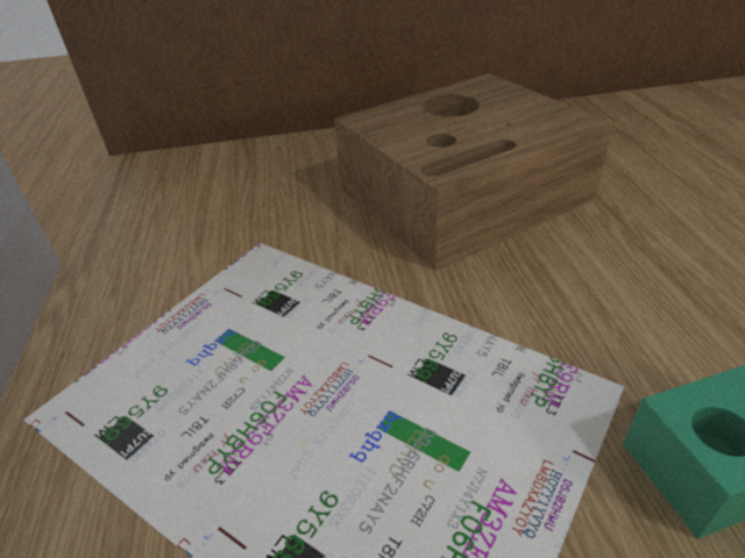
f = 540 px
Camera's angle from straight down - 50 deg
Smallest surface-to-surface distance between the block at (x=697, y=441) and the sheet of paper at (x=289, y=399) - 0.9 centimeters
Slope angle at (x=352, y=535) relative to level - 0 deg
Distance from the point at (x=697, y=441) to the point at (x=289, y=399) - 21.6 centimeters
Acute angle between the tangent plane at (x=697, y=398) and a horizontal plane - 0 deg
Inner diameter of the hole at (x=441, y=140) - 2.4 centimeters
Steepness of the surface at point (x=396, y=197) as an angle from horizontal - 90 deg
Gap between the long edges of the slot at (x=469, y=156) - 1.9 centimeters
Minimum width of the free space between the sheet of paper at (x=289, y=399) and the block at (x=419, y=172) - 4.1 centimeters
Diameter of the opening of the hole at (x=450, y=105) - 5.1 centimeters
